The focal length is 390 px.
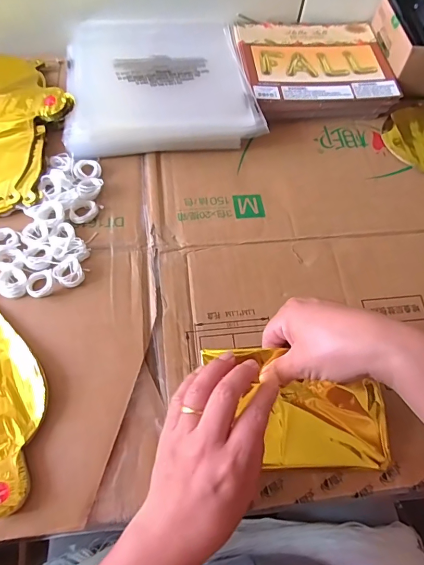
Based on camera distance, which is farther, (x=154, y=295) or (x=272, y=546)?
(x=272, y=546)

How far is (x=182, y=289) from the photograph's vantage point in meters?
0.39

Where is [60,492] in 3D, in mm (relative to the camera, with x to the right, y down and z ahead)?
(-122, 170, 315)

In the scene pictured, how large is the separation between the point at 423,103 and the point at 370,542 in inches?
22.88

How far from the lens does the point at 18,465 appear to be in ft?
1.01

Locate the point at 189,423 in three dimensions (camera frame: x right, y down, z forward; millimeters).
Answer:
(-16, 102, 280)

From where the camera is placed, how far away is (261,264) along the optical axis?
0.41m

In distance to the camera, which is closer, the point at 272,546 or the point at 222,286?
the point at 222,286

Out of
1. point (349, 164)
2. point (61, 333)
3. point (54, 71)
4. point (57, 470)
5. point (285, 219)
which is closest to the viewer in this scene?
point (57, 470)

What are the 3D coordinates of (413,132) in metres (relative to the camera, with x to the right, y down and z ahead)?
(0.264, -0.196, 0.510)

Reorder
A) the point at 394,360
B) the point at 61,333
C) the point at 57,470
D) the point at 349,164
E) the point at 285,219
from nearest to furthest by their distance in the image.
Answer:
the point at 394,360, the point at 57,470, the point at 61,333, the point at 285,219, the point at 349,164

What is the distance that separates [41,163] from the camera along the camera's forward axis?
0.44 metres

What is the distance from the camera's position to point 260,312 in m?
0.39

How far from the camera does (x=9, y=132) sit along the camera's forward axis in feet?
1.52

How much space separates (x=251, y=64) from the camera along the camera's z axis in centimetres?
51.1

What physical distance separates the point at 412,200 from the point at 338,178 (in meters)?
0.09

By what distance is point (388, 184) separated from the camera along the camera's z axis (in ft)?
1.54

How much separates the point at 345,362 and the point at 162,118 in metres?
0.36

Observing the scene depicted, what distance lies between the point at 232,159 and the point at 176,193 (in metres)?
0.09

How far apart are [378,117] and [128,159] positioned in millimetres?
339

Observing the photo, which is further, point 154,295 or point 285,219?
point 285,219

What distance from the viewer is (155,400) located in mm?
350

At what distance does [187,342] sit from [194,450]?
0.12m
